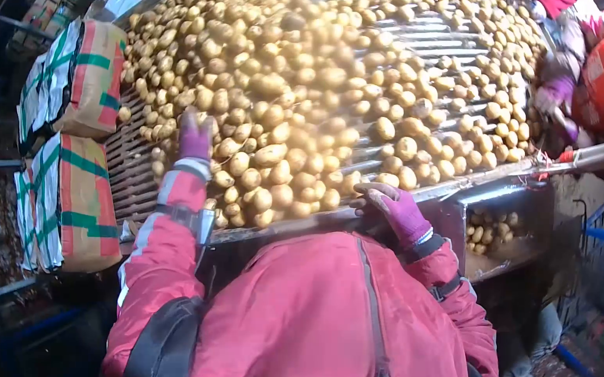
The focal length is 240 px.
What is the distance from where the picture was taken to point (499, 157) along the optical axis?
0.479 meters

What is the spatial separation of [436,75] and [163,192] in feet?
2.231

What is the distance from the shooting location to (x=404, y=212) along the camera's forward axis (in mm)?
360

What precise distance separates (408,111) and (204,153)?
47.5cm

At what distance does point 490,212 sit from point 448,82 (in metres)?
0.465

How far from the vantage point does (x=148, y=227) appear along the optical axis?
336mm

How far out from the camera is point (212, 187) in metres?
0.636

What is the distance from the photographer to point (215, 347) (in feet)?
0.487

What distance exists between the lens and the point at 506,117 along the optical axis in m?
0.477

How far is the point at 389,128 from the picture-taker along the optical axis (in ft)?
1.734

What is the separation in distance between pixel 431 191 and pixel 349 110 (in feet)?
0.907

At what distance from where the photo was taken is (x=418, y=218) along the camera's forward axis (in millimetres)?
354

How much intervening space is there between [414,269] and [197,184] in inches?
15.80

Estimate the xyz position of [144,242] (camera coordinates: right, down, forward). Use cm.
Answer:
(-25.2, 8.8, 31.5)

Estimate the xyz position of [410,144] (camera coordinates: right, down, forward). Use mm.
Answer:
(254, -104, 517)

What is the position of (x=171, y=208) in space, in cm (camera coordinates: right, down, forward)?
(-23.2, 3.7, 37.8)

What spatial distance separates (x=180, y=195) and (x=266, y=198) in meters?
0.190

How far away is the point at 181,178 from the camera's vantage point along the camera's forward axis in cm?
39.7
